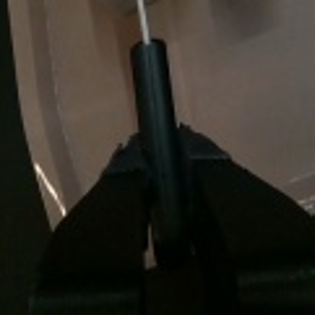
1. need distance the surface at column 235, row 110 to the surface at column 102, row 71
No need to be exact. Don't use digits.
Seven centimetres
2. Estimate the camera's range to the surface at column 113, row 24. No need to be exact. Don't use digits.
Twenty centimetres
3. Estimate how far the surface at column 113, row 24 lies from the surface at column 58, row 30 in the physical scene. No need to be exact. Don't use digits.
Three centimetres
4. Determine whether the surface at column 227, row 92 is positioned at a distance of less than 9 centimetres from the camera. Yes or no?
No
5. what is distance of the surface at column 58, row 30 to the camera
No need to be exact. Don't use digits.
Twenty-one centimetres
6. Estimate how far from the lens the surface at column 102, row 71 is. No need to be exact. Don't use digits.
Twenty centimetres
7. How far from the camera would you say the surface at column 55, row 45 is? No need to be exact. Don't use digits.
Twenty-one centimetres
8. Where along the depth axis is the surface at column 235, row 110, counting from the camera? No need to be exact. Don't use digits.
Eighteen centimetres
